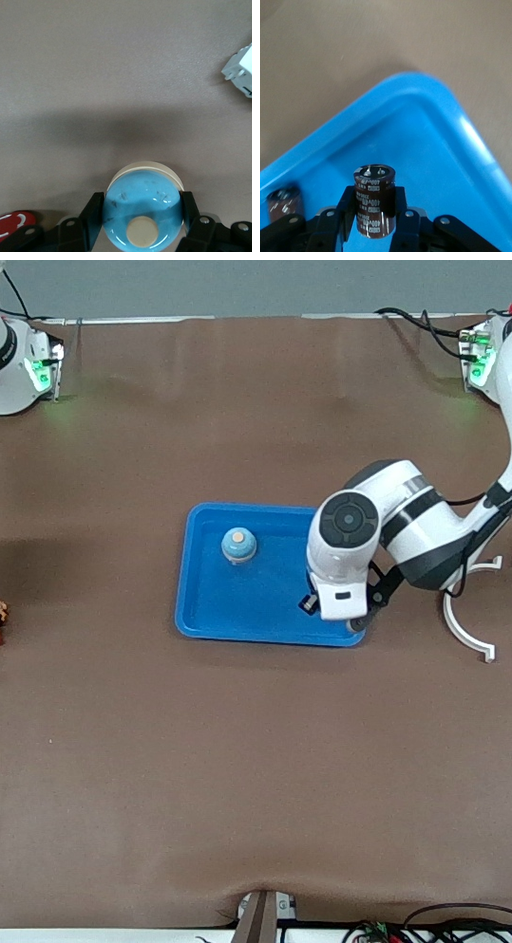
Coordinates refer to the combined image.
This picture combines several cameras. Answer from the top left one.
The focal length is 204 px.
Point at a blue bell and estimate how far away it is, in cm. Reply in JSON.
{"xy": [142, 211], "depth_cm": 12.5}
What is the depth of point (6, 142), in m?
0.16
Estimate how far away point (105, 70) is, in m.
0.15
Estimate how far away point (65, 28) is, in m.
0.15
